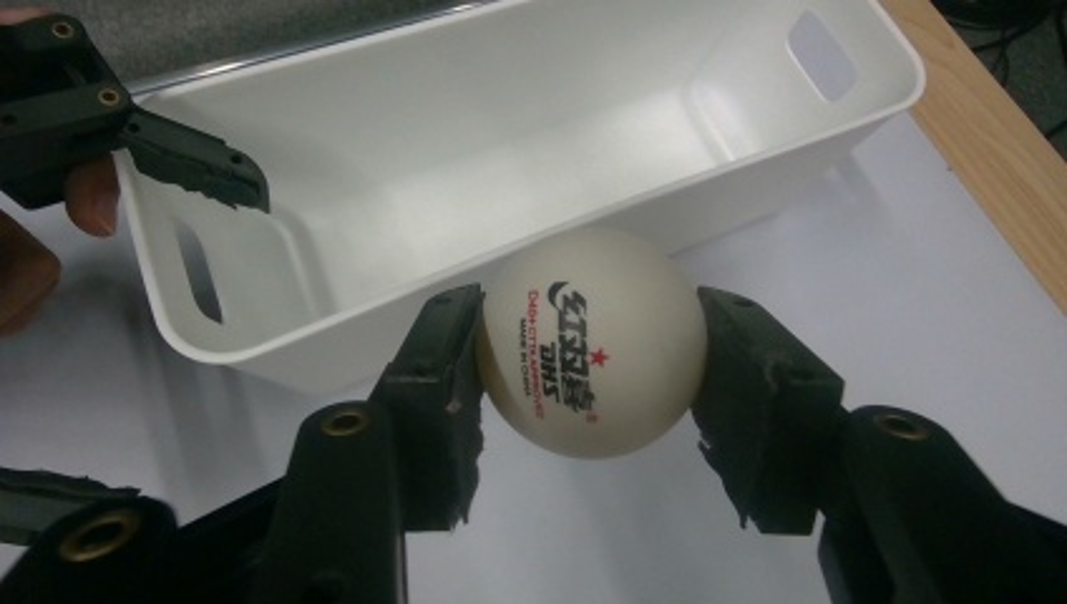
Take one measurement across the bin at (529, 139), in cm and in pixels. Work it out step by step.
Physical size ~ 27.3 cm
Edge pixels: (139, 258), (923, 74)
Size in the image = sqrt((923 - 139)**2 + (258 - 74)**2) = 805 px
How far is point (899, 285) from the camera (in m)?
0.282
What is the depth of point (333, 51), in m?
0.190
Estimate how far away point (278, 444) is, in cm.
23.6
